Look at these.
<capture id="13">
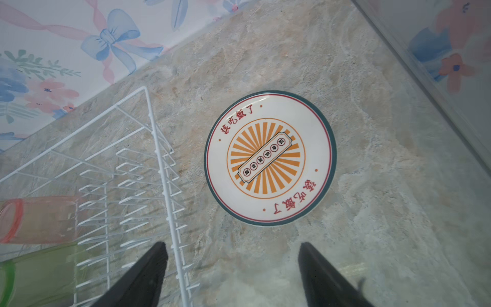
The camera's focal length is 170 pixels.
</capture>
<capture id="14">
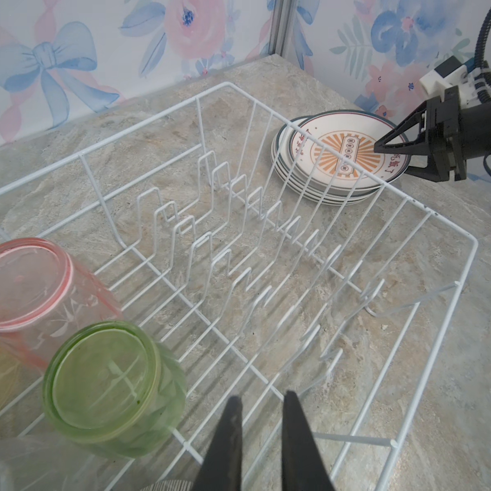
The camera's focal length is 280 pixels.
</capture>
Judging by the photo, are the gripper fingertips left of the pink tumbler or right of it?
right
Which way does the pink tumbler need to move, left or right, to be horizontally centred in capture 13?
right
